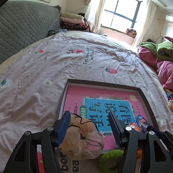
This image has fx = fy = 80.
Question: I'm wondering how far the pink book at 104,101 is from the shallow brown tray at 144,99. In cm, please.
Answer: 17.2

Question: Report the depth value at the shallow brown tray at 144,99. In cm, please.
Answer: 26.5

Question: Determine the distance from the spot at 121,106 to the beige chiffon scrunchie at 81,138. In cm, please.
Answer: 19.1

